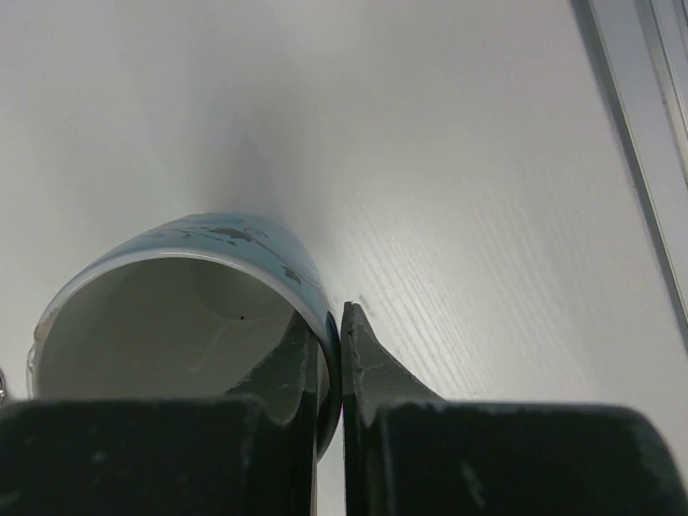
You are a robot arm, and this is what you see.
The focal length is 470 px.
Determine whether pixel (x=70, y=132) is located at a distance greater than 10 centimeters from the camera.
yes

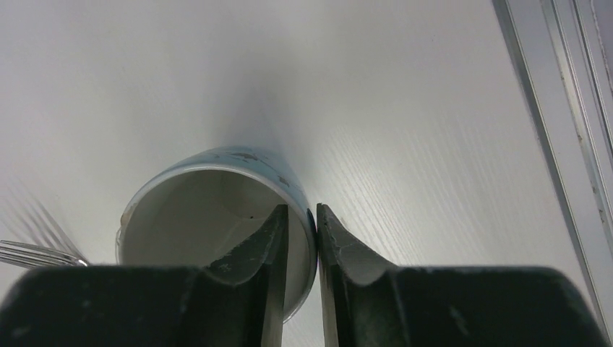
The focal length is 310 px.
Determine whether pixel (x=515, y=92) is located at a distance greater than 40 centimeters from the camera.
no

